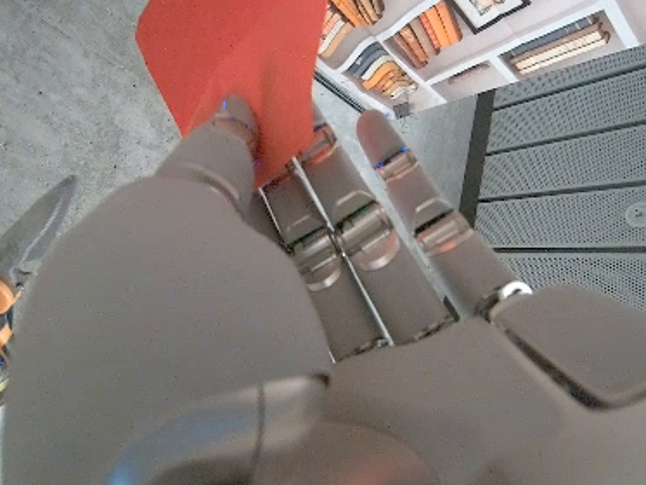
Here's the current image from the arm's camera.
How much distance separates the camera from the surface at (577, 260)?
Answer:
125.8 centimetres
Need the closer of the surface at (626, 115) and the surface at (357, 32) to the camera.
Answer:
the surface at (357, 32)
Which is nearer in depth, the surface at (423, 120) or the surface at (361, 80)?
Answer:
the surface at (361, 80)
Let me know the depth of the surface at (362, 87).
Answer:
100.2 centimetres
From where this photo was taken, how far away is the surface at (459, 68)?
Answer:
82.5 centimetres
Length of the straight line joining the surface at (362, 87) and the surface at (459, 68)?
Answer:
25.8 centimetres
